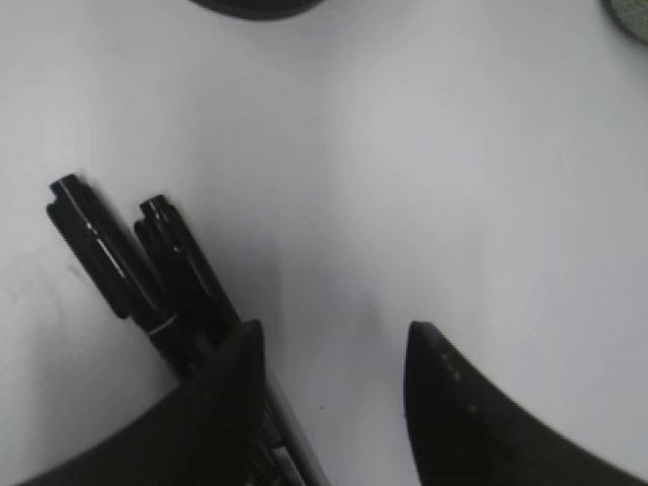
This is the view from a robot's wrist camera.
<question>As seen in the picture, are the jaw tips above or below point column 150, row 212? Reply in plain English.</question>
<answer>In the picture, the jaw tips are below point column 150, row 212.</answer>
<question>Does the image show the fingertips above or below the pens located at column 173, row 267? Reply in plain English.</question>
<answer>The fingertips appear below the pens located at column 173, row 267 in the image.</answer>
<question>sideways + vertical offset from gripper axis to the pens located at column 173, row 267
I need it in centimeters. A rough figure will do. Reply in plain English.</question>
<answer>Needs 5 cm to the left and 1 cm up to point at the pens located at column 173, row 267.</answer>
